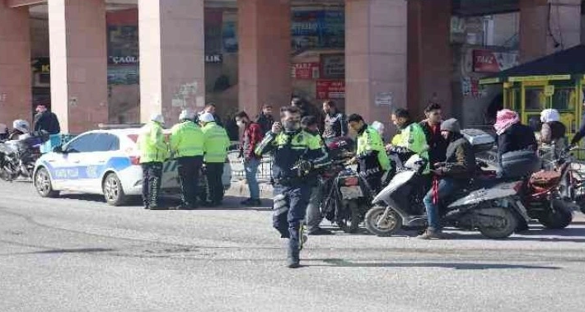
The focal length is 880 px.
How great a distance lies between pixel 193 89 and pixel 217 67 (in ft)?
48.7

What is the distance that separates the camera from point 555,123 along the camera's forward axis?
1352cm

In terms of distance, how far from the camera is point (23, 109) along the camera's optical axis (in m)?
32.0

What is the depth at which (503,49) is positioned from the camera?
3517cm

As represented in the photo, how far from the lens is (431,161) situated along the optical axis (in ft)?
37.6

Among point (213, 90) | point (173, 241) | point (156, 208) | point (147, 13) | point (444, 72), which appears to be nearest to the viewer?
point (173, 241)

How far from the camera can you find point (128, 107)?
37.6 m

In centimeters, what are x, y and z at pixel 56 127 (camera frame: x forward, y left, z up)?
(2249, 605, 74)

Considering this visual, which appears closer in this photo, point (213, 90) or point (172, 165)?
point (172, 165)

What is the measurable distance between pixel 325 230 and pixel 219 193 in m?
3.72

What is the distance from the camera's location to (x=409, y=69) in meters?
30.7

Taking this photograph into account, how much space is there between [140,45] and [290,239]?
14.5 metres

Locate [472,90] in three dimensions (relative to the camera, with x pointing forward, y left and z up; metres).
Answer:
(32.95, -6.76, 2.44)

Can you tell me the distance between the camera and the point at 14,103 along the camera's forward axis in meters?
31.9

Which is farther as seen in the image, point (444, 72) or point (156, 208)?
point (444, 72)

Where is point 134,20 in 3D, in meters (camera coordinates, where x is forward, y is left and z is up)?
(35.46, 6.38, 5.49)

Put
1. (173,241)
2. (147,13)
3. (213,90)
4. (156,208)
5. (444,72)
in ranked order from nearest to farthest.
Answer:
1. (173,241)
2. (156,208)
3. (147,13)
4. (444,72)
5. (213,90)

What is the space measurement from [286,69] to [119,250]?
60.7 feet

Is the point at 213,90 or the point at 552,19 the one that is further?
the point at 213,90

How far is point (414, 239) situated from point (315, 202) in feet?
4.69

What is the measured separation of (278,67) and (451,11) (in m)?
6.96

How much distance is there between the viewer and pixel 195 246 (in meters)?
11.0

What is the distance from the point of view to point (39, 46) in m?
38.6
